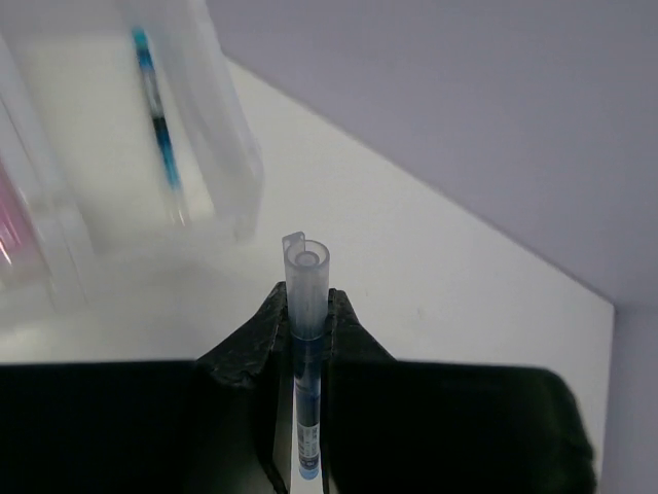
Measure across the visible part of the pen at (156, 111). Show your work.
Real size: about 13.9 cm
Edges: (138, 27), (182, 224)
Size in pixels = sqrt((182 - 138)^2 + (224 - 27)^2) = 202 px
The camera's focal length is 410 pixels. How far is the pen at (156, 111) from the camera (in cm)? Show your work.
Depth = focal length * real size / size in pixels = 410 * 13.9 / 202 = 28.2 cm
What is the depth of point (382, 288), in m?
0.420
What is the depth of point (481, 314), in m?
0.513
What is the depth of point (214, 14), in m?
0.286
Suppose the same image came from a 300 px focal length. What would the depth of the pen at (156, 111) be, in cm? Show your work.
Depth = focal length * real size / size in pixels = 300 * 13.9 / 202 = 20.6 cm
